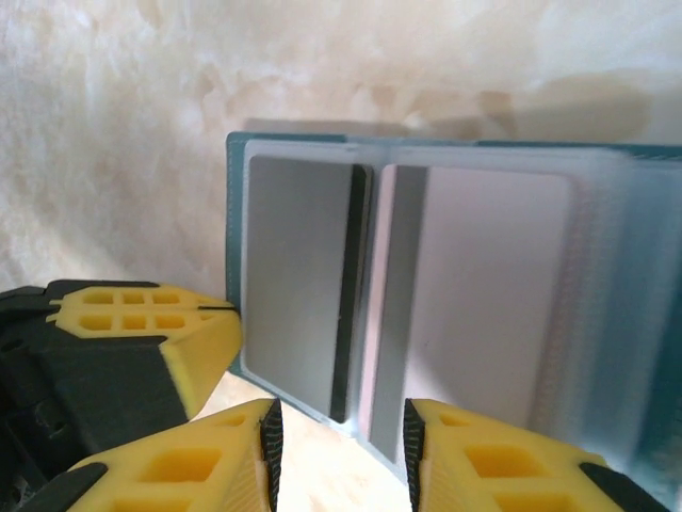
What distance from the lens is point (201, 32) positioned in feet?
0.613

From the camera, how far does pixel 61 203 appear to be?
303mm

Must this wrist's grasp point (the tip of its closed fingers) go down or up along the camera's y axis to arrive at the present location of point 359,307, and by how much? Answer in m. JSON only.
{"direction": "up", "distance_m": 0.021}

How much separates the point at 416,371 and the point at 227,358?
8.2cm

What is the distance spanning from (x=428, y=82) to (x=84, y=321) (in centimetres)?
13.8

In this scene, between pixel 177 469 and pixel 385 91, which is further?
pixel 385 91

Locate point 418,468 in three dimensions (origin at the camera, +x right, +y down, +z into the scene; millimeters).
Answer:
(16, 43, 85)

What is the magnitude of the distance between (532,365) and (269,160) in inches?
4.17

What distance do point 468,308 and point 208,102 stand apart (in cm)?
14.8

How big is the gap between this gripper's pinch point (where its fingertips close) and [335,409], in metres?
0.050

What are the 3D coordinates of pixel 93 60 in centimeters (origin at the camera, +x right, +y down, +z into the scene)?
(-15.2, -12.2, 25.3)

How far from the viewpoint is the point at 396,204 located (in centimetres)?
11.7

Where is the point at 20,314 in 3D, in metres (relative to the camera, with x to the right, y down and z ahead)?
(-0.110, 0.018, 0.142)

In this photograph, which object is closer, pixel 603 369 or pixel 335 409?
pixel 603 369

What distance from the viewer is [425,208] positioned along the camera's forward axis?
112mm

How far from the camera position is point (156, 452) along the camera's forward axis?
69 mm

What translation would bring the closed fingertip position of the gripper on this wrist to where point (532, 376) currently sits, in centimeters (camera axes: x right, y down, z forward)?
(4.5, -0.8, 0.6)

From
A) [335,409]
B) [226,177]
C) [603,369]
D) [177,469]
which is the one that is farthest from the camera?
[226,177]

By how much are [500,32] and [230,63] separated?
11.3 cm

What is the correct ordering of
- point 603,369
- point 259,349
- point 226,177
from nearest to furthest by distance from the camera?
point 603,369 < point 259,349 < point 226,177

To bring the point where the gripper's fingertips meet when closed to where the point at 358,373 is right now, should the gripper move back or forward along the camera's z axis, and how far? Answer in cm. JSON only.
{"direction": "forward", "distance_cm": 3.9}

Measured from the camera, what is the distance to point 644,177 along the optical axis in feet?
0.287

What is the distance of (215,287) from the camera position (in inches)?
7.72

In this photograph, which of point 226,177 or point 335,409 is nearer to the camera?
point 335,409

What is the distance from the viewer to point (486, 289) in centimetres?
10.3

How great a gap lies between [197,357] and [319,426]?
54 millimetres

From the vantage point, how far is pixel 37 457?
0.137 m
